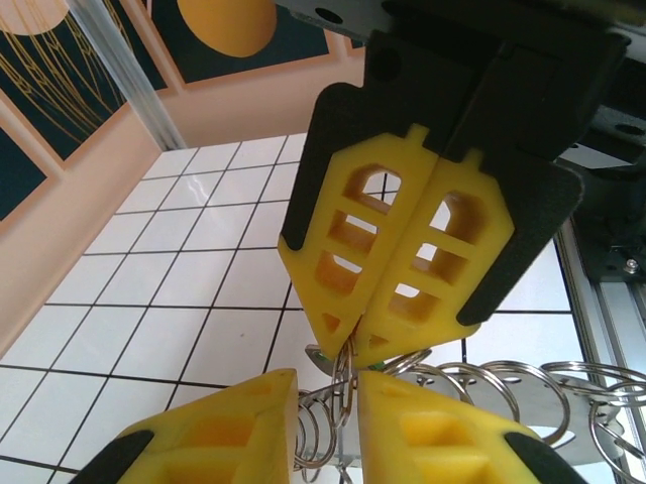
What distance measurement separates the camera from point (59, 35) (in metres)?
0.678

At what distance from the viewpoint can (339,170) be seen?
0.272 feet

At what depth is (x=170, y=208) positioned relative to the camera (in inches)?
27.35

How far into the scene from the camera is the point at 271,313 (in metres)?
0.474

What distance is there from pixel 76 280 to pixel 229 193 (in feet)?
0.909

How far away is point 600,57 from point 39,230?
2.482 feet

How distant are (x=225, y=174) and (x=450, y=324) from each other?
2.225 ft

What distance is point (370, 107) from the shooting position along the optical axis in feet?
0.249

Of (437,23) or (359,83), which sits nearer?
(437,23)

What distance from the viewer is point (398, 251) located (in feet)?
0.288

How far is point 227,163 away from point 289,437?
0.720 metres

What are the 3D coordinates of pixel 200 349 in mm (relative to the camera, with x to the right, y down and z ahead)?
(-141, 123, 464)

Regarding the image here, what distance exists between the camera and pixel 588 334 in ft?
1.177

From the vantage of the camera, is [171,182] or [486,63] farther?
[171,182]

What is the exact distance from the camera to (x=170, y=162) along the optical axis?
2.674ft

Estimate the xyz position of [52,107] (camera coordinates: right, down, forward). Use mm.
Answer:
(-450, -230, 663)

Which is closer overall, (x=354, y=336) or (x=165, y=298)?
(x=354, y=336)

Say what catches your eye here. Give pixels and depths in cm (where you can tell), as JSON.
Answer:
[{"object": "keyring", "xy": [314, 436]}, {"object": "keys", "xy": [346, 383]}, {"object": "tiles", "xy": [182, 303], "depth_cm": 52.5}, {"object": "metal rail", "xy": [606, 292], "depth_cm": 38.0}]
